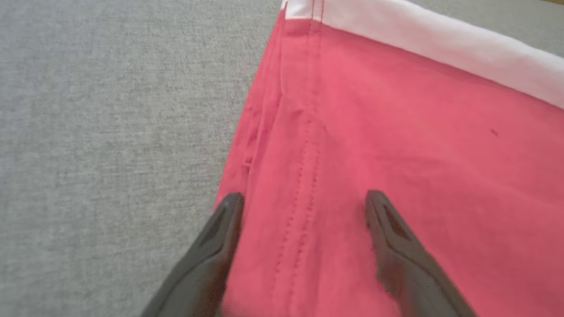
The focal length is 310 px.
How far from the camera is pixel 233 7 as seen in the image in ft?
0.54

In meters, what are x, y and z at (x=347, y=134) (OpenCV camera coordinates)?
(0.025, -0.009, 0.116)

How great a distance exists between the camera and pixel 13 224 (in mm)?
88

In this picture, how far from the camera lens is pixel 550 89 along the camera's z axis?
0.453 ft

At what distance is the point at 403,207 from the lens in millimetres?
103

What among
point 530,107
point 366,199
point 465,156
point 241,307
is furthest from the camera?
point 530,107

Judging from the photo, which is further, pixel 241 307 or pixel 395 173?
pixel 395 173

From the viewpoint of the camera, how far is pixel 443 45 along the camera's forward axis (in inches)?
5.52

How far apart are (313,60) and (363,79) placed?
0.076ft

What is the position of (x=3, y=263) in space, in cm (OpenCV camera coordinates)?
(-7.5, 2.8, 8.3)

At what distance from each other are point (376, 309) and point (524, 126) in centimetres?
11.5

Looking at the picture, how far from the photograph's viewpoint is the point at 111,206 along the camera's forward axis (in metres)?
0.10

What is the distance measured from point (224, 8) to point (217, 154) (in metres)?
0.09

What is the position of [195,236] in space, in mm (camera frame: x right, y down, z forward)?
(-26, 24, 95)

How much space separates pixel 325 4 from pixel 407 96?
0.06m

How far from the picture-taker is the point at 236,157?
0.357 feet

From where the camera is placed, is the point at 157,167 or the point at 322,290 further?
the point at 157,167

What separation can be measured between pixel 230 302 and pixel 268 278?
11 mm

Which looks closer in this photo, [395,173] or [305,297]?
[305,297]

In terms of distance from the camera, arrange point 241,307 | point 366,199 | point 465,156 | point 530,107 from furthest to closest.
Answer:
point 530,107 > point 465,156 > point 366,199 > point 241,307

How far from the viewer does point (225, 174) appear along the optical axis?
0.11m

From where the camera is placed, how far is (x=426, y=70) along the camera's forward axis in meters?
0.14

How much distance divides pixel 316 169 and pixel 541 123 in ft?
0.39
